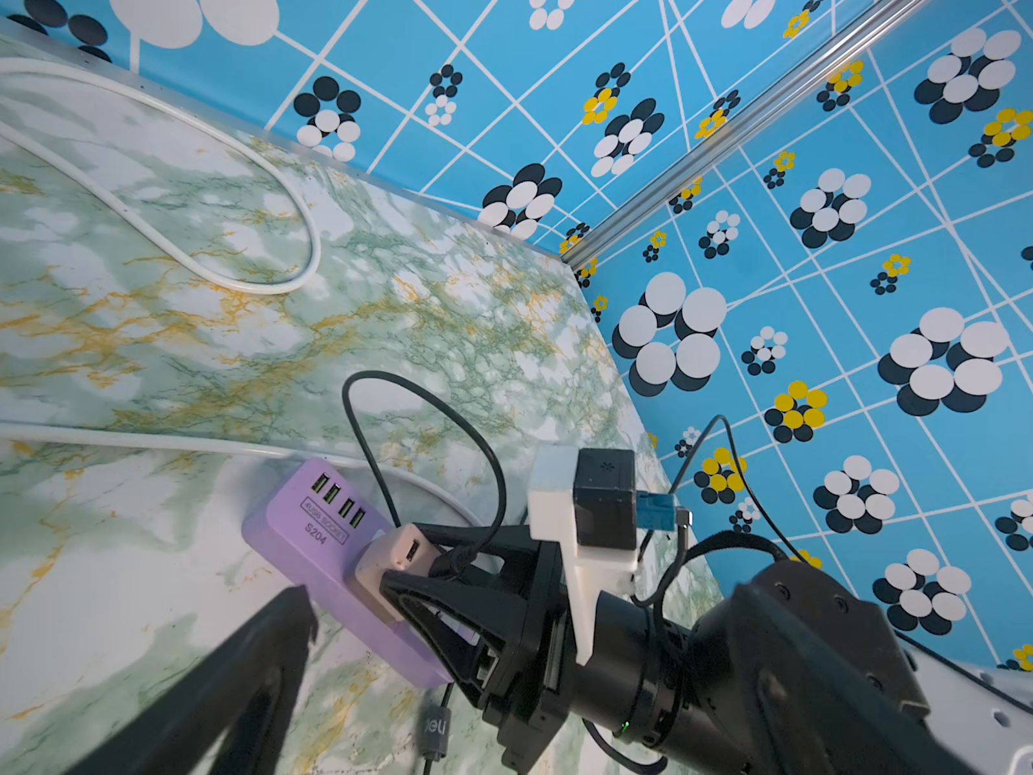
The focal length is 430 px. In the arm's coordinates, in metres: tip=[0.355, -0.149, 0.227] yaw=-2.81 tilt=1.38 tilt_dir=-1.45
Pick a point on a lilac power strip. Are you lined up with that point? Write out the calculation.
Lilac power strip: at (312, 531)
Going straight down, the gripper lands at: (168, 739)
Gap right in the picture ≈ 0.021 m
Gap up in the picture ≈ 0.089 m
Picture right, in the arm's axes = (cos(yaw), sin(yaw)) = (cos(-2.81), sin(-2.81)) = (-0.946, -0.326)
Picture up, in the arm's axes = (-sin(yaw), cos(yaw)) = (0.326, -0.946)
Move = gap right · picture right + gap up · picture up = 0.021 · (-0.946, -0.326) + 0.089 · (0.326, -0.946) = (0.009, -0.091) m
Goal = tip + move = (0.355, -0.149) + (0.009, -0.091) = (0.364, -0.240) m
Distance to move = √(0.009² + (-0.091)²) = 0.091 m
Lined up (within 0.02 m)? 0.091 ≥ 0.02, so no
